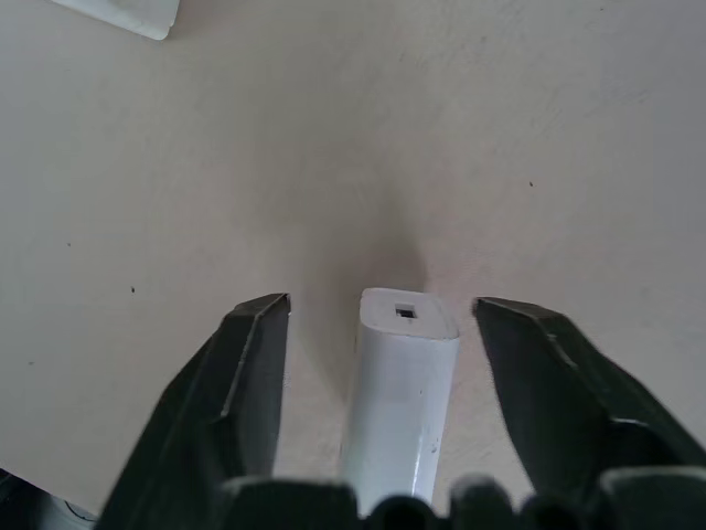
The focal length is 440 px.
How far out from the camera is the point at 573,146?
0.122 m

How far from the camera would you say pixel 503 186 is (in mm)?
124

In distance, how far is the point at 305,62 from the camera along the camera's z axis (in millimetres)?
121

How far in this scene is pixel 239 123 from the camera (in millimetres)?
125

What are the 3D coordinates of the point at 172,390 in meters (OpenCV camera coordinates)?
(-0.027, 0.019, 0.066)

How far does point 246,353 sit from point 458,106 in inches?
3.57

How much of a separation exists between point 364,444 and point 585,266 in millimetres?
81

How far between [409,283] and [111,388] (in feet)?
0.350

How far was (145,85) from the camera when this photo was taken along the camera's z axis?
0.409 feet

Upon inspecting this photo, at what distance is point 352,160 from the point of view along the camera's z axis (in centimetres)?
12.5

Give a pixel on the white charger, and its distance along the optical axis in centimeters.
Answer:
(403,387), 9.9 centimeters

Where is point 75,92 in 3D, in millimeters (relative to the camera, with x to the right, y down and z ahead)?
(-80, -51, 126)

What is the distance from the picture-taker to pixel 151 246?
0.135 meters

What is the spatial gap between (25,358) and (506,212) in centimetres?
16.2

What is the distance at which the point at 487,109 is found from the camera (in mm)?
121
